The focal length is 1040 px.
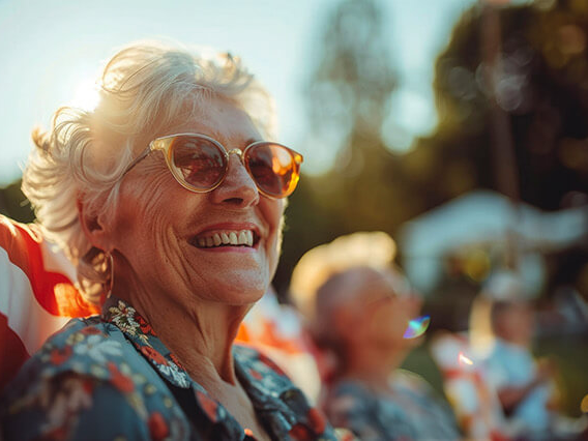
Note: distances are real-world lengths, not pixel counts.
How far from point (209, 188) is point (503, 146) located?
26.8 ft

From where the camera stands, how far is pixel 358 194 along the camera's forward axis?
85.9 feet

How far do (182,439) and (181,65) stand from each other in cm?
56

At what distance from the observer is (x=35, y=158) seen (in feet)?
5.64

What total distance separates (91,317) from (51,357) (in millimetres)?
208

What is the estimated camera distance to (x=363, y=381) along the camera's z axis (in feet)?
10.5

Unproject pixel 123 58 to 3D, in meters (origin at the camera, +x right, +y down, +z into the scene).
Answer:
(-0.26, -0.25, 1.61)

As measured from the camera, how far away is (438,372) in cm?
1166

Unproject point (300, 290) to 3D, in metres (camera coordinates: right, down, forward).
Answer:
(0.03, 0.24, 3.67)

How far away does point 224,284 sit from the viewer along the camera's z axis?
1.61 meters

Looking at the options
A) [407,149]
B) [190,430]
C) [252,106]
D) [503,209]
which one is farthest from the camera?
[407,149]

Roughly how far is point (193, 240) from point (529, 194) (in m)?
16.0

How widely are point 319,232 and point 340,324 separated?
53.5ft

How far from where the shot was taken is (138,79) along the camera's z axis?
62.1 inches

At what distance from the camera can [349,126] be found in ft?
105

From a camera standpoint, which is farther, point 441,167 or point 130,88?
point 441,167

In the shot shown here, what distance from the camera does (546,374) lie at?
5.12 m

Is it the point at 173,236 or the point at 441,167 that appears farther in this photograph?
the point at 441,167

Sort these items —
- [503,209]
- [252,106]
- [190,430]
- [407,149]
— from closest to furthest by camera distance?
[190,430] < [252,106] < [503,209] < [407,149]

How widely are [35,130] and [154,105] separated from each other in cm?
24

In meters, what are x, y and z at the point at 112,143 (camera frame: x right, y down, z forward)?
(-0.27, -0.12, 1.59)

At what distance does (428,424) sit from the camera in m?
3.17

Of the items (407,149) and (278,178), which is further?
(407,149)
